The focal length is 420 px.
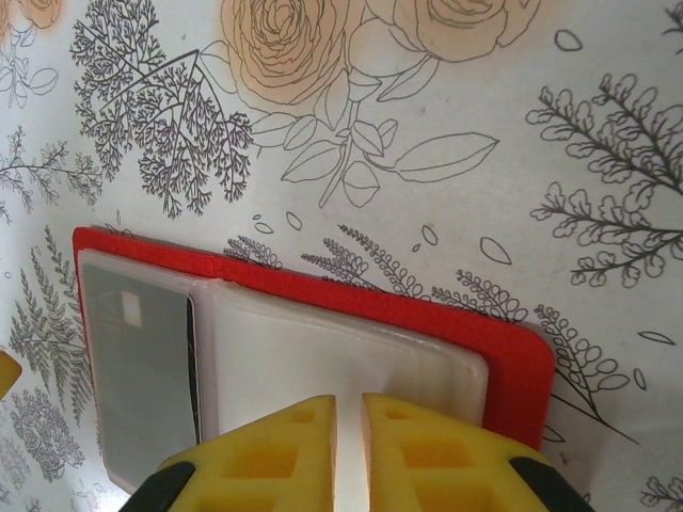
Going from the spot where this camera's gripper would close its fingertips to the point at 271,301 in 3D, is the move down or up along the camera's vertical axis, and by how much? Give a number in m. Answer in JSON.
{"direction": "up", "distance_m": 0.024}

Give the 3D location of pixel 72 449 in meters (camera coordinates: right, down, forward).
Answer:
(-0.132, 0.094, 0.199)

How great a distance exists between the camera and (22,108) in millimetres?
160

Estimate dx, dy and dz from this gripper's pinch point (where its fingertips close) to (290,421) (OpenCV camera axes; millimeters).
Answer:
(-11, -5, -17)

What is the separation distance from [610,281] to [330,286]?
0.185ft

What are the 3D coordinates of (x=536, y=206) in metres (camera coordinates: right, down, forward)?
(0.034, -0.009, 0.074)

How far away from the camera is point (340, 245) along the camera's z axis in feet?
0.32

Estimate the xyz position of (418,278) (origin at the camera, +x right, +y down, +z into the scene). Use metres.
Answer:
(0.016, 0.005, 0.089)

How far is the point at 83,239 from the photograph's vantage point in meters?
0.15

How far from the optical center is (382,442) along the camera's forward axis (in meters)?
0.07

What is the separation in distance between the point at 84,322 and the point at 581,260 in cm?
16.9

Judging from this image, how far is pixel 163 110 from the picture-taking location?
0.12m

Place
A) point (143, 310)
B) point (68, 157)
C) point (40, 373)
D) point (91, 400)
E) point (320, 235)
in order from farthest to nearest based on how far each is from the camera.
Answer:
point (40, 373), point (91, 400), point (68, 157), point (143, 310), point (320, 235)

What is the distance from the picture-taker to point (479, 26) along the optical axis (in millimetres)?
73

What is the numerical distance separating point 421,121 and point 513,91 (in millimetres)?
18

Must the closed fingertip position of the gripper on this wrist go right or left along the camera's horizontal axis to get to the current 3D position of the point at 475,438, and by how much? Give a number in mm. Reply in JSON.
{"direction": "right", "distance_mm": 21}

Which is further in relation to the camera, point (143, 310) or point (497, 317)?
point (143, 310)

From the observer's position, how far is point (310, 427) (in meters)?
0.07

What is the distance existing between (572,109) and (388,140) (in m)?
0.03

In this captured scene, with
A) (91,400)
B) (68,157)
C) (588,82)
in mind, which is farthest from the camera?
(91,400)

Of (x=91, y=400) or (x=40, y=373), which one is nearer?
(x=91, y=400)

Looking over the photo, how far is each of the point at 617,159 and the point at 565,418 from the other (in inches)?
1.90

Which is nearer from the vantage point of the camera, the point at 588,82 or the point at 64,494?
the point at 588,82

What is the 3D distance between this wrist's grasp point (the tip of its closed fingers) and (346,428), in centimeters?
0.9

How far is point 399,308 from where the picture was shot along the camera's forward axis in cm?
9.1

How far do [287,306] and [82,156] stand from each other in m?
0.10

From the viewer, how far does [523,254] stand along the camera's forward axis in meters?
0.08
